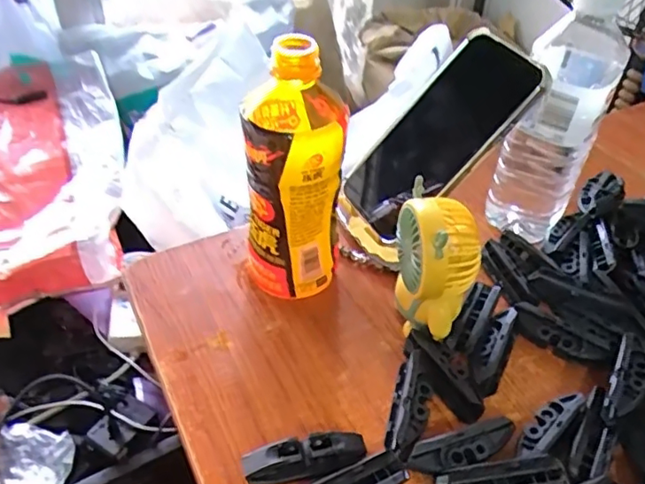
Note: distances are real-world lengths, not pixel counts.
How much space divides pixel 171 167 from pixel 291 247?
463 mm

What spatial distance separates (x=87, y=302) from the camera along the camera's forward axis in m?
0.81

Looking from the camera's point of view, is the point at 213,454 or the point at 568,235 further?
the point at 568,235

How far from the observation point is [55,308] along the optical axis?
2.838 ft

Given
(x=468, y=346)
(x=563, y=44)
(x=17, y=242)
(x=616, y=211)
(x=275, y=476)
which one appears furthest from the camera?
(x=17, y=242)

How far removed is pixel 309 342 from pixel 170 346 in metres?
0.10

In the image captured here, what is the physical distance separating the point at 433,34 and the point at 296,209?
0.44 metres

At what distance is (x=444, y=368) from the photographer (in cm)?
37.6

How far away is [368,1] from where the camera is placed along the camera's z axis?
1638mm

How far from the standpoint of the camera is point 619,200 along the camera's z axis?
50.9cm

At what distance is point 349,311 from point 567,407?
16.4 centimetres

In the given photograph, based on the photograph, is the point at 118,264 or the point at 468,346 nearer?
the point at 468,346

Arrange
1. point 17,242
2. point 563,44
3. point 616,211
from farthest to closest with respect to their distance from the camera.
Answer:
point 17,242, point 616,211, point 563,44

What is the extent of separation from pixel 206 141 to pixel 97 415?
0.40m

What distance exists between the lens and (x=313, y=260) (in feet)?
1.40

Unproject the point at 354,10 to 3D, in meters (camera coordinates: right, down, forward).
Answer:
(0.096, -0.685, 1.693)

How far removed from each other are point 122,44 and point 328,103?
2.529ft

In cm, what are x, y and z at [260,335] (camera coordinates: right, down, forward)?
(-4.6, 6.9, 42.2)

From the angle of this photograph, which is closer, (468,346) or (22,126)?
(468,346)

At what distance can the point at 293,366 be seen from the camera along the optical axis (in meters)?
0.40

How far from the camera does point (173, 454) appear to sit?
661 millimetres

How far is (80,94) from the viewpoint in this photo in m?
0.96

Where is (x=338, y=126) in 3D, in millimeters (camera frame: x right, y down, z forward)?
(10, -72, 357)
